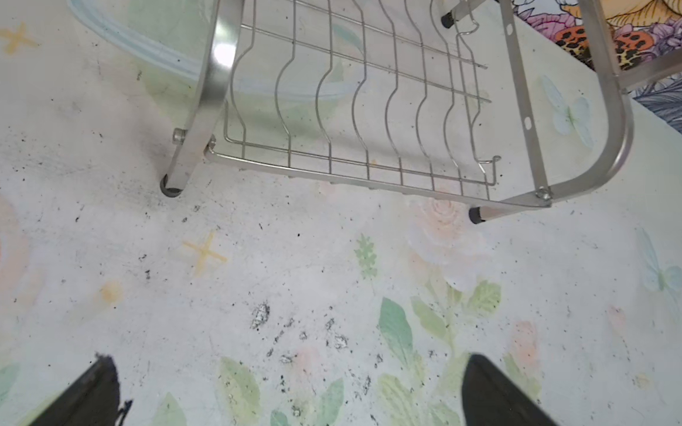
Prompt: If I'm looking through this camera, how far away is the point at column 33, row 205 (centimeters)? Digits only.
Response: 22.4

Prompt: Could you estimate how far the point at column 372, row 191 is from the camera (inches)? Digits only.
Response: 14.6

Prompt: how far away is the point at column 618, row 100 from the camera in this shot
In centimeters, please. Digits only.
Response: 32.5

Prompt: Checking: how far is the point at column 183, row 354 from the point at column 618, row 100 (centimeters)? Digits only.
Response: 36.3

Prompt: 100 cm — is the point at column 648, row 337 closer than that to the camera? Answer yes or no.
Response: yes

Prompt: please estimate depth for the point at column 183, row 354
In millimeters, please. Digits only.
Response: 260

